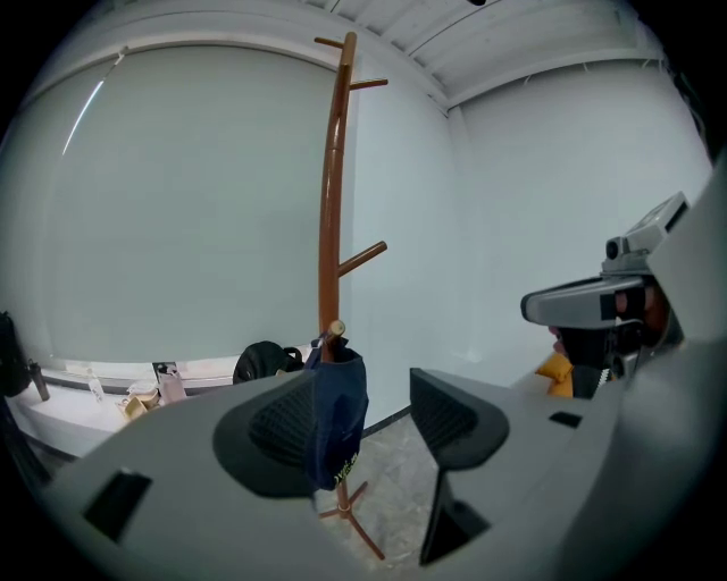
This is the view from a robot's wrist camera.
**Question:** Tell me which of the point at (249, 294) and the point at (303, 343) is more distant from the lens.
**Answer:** the point at (303, 343)

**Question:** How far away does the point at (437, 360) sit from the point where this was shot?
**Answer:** about 115.8 centimetres

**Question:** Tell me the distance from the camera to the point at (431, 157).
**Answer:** about 98.5 centimetres

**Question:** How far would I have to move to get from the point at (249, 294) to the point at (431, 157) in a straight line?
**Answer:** about 140.5 centimetres

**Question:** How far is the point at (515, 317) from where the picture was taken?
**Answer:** about 96.7 centimetres

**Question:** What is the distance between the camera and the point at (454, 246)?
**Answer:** about 116.3 centimetres

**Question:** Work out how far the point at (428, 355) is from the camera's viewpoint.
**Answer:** about 108.8 centimetres

